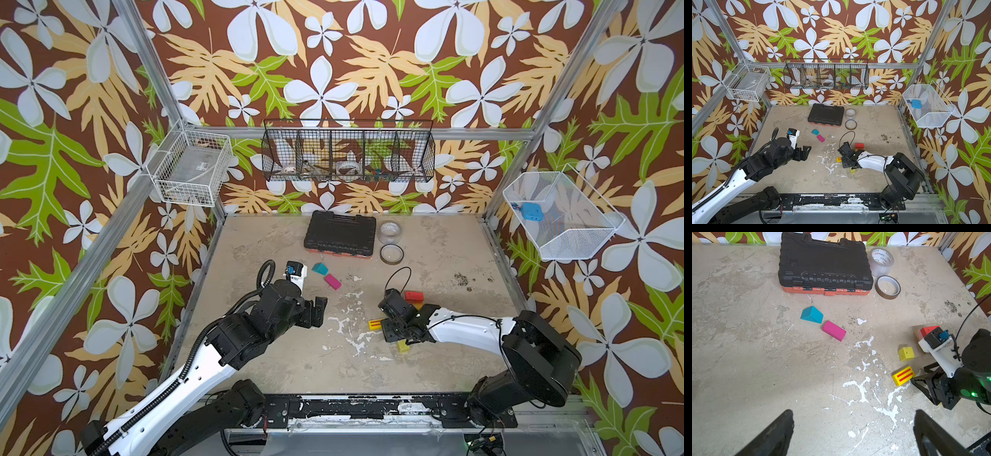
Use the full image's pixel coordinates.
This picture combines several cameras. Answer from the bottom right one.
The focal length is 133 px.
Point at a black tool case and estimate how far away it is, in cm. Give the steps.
Location: (825, 265)
Endpoints: (779, 260), (870, 268)
Span in the image = sqrt((870 - 779)^2 + (268 - 260)^2) = 91 px
Physical span: about 25.7 cm
Distance = focal length * physical span / span in the image = 133 * 25.7 / 91 = 37.6 cm
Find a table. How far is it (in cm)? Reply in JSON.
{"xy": [727, 359], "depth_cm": 29.1}
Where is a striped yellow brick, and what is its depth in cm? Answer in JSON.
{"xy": [903, 376], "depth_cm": 35.5}
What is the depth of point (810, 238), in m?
0.414
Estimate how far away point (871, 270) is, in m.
0.483
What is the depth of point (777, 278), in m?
0.401
